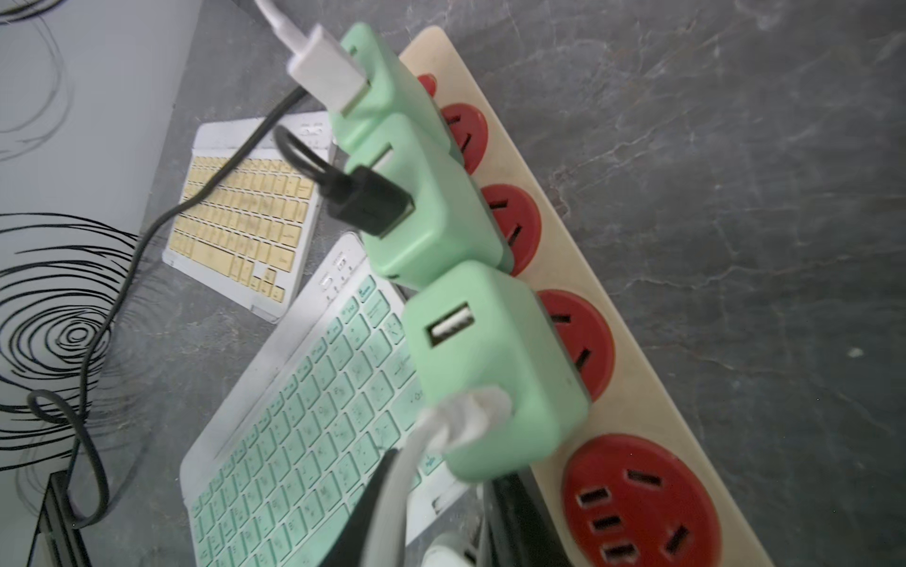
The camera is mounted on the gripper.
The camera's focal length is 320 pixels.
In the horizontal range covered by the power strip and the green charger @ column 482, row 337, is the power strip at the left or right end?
Right.
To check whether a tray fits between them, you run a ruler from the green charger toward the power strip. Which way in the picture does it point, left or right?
Right.
